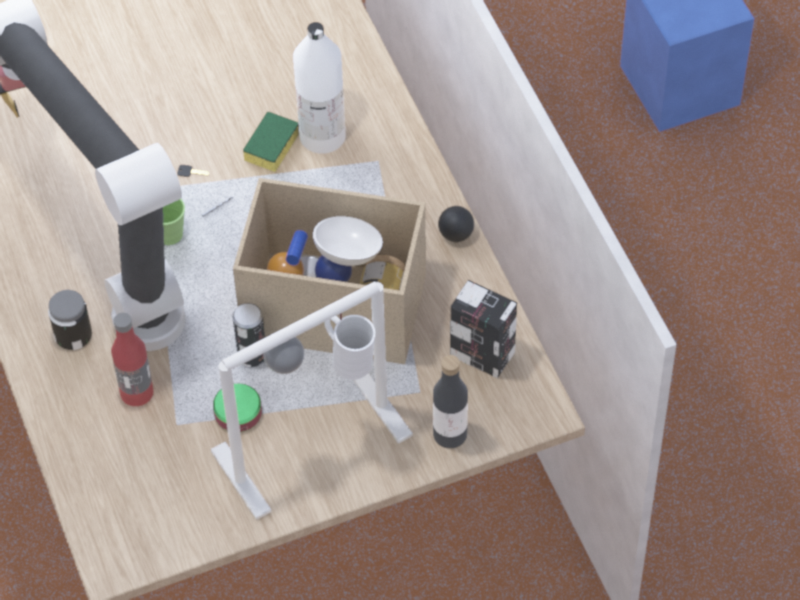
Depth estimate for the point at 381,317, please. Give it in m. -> 3.95
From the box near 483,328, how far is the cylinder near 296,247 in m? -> 0.36
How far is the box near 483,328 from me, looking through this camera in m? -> 4.13
